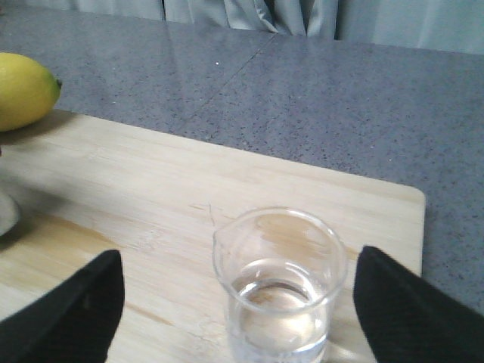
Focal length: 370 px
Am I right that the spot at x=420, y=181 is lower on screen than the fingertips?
no
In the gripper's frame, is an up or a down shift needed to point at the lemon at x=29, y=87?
up
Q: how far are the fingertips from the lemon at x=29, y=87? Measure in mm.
270
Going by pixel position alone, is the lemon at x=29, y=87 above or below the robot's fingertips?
above
